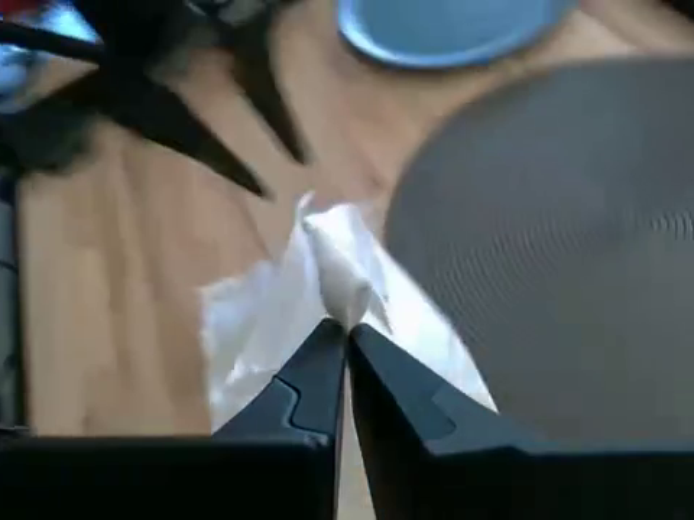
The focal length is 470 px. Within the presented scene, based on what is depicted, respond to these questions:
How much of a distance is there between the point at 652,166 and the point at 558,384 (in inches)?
8.03

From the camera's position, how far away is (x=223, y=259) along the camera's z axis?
1.492 ft

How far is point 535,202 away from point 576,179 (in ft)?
0.130

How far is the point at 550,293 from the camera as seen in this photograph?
1.235 feet

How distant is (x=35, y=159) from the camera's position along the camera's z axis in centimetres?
60.4

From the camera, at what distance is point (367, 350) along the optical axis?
0.087 m

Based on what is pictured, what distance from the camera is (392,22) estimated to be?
0.565 meters

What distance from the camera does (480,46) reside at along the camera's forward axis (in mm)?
513

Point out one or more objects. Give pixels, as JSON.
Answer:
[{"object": "napkin", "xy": [337, 289]}]

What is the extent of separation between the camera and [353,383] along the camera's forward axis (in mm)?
93

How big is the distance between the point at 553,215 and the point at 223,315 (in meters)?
0.297

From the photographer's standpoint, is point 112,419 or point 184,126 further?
point 112,419

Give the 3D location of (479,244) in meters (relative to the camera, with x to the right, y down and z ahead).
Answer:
(0.110, -0.013, 0.408)

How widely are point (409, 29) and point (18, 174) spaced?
1.790 feet

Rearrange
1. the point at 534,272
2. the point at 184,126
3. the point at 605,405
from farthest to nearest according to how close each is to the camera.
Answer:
the point at 534,272, the point at 605,405, the point at 184,126

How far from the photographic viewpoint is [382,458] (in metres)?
0.078

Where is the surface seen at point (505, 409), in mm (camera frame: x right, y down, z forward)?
(112, 106, 344)

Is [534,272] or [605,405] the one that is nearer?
[605,405]
